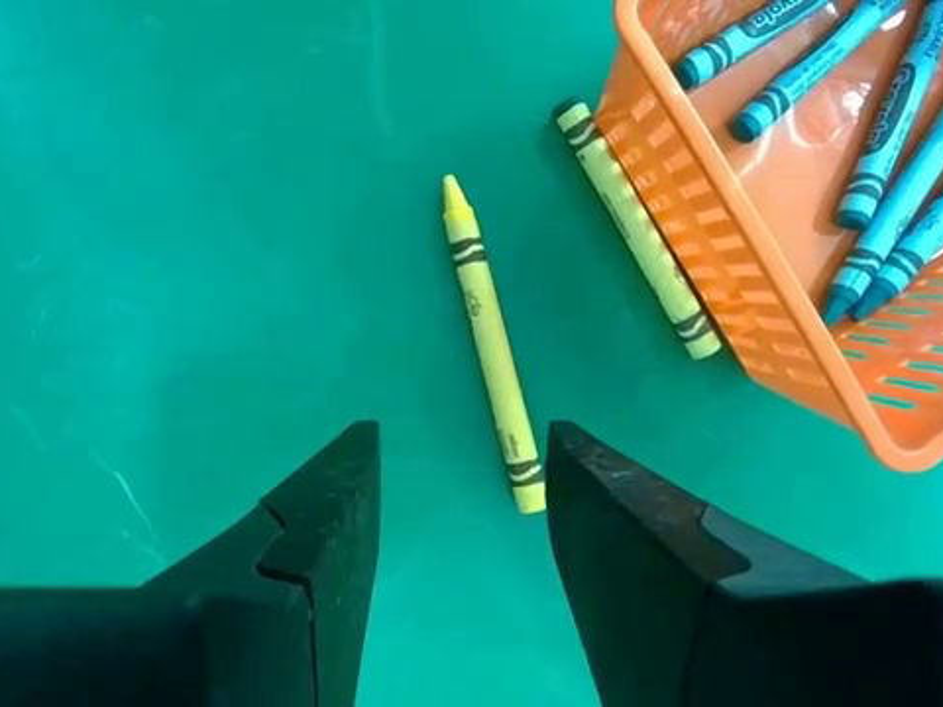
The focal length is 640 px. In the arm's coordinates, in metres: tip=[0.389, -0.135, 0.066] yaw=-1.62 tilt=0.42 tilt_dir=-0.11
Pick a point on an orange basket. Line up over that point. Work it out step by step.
Orange basket: pixel (890, 393)
Where the gripper would land: (445, 430)
Offset right in the picture ≈ 0.100 m
Offset up in the picture ≈ 0.011 m
Picture right, in the arm's axes = (cos(yaw), sin(yaw)) = (cos(-1.62), sin(-1.62)) = (-0.049, -0.999)
Picture up, in the arm's axes = (-sin(yaw), cos(yaw)) = (0.999, -0.049)
Move = offset right × picture right + offset up × picture up = 0.100 × (-0.049, -0.999) + 0.011 × (0.999, -0.049) = (0.006, -0.100) m
New position = tip + move = (0.389, -0.135) + (0.006, -0.100) = (0.395, -0.235) m
Distance to move = √(0.006² + (-0.100)²) = 0.100 m
Already lined up (within 0.02 m)? 0.100 ≥ 0.02, so no
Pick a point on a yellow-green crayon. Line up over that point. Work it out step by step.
Yellow-green crayon: pixel (492, 374)
Where the gripper would land: (445, 430)
Offset right in the picture ≈ 0.012 m
Offset up in the picture ≈ 0.016 m
Picture right, in the arm's axes = (cos(yaw), sin(yaw)) = (cos(-1.62), sin(-1.62)) = (-0.049, -0.999)
Picture up, in the arm's axes = (-sin(yaw), cos(yaw)) = (0.999, -0.049)
Move = offset right × picture right + offset up × picture up = 0.012 × (-0.049, -0.999) + 0.016 × (0.999, -0.049) = (0.015, -0.013) m
New position = tip + move = (0.389, -0.135) + (0.015, -0.013) = (0.404, -0.148) m
Distance to move = √(0.015² + (-0.013)²) = 0.01985 m
Already lined up (within 0.02 m)? 0.01985 < 0.02, so yes
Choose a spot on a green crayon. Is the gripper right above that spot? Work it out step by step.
Green crayon: pixel (635, 224)
Where the gripper would land: (445, 430)
Offset right in the picture ≈ 0.050 m
Offset up in the picture ≈ 0.056 m
Picture right, in the arm's axes = (cos(yaw), sin(yaw)) = (cos(-1.62), sin(-1.62)) = (-0.049, -0.999)
Picture up, in the arm's axes = (-sin(yaw), cos(yaw)) = (0.999, -0.049)
Move = offset right × picture right + offset up × picture up = 0.050 × (-0.049, -0.999) + 0.056 × (0.999, -0.049) = (0.053, -0.053) m
New position = tip + move = (0.389, -0.135) + (0.053, -0.053) = (0.442, -0.188) m
Distance to move = √(0.053² + (-0.053)²) = 0.075 m
Lined up (within 0.02 m)? 0.075 ≥ 0.02, so no
